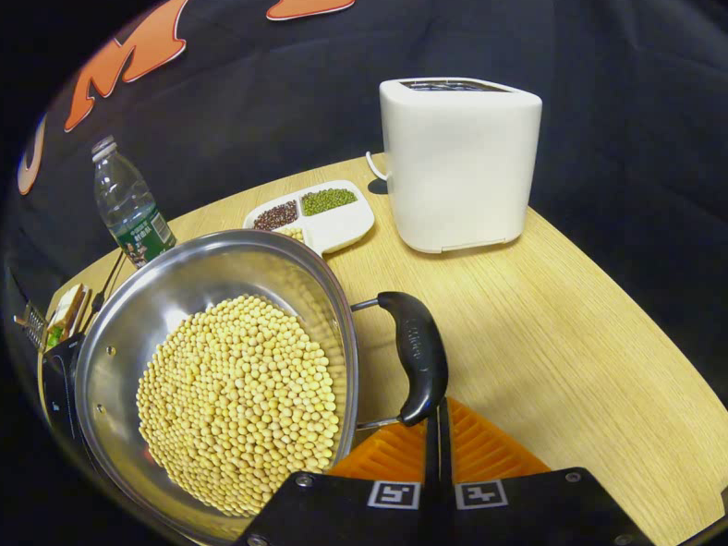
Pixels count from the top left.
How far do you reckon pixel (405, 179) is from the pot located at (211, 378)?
Approx. 224mm.
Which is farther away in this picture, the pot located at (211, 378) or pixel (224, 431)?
The pot located at (211, 378).
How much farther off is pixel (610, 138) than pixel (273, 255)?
Approx. 134mm.
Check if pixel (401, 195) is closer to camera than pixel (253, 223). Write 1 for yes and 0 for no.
1
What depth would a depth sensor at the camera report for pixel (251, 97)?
Approx. 405mm.
